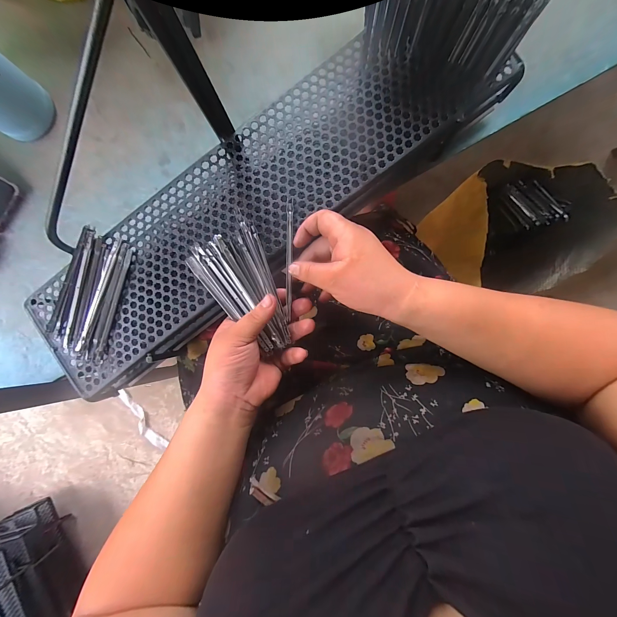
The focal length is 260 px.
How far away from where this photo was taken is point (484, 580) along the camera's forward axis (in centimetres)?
12.9

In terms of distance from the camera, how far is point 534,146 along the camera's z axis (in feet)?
2.60

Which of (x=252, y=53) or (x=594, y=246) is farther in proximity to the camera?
(x=594, y=246)

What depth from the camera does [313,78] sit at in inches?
11.54

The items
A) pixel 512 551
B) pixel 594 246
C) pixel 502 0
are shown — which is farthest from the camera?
pixel 594 246

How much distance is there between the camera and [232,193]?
0.980 ft

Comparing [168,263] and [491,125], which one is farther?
[491,125]

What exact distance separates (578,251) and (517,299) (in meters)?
0.54

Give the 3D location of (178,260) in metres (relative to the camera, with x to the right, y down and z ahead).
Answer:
(-0.148, -0.054, 0.300)

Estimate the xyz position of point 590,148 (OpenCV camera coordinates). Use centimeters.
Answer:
(83.5, -47.3, 78.2)

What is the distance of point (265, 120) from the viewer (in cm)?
29.6

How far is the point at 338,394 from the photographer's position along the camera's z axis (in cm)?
30.6

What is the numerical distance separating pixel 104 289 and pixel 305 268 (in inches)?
9.19

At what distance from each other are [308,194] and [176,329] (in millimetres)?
213

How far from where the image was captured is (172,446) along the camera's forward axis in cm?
26.2

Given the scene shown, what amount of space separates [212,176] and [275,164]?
74 mm

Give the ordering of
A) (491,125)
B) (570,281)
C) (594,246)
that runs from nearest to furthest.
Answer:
(491,125), (594,246), (570,281)

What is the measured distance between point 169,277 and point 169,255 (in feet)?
0.08

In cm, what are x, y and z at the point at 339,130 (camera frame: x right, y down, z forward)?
(3.4, -19.6, 29.1)

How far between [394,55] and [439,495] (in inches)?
16.11

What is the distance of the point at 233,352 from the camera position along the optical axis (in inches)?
9.95

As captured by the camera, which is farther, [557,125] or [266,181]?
[557,125]

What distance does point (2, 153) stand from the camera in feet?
1.29
